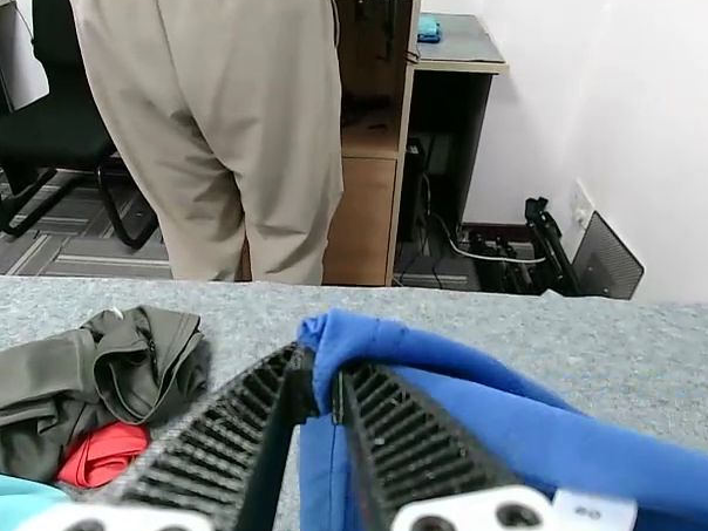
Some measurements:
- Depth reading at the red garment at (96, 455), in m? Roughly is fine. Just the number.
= 0.4
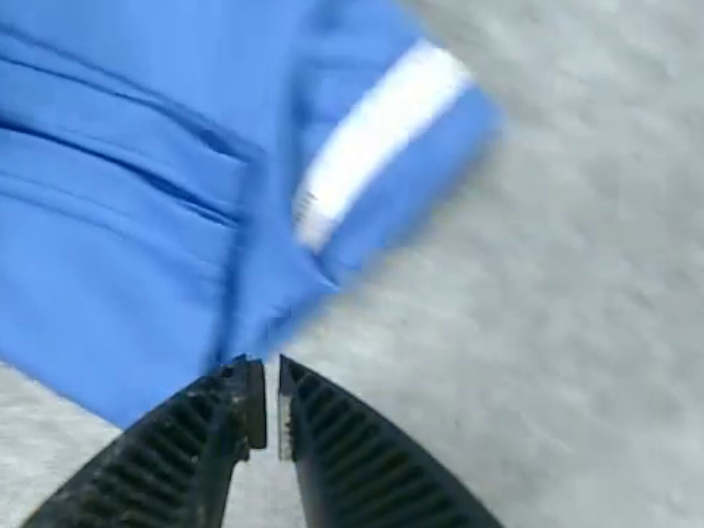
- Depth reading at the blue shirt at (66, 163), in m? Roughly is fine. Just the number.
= 0.2
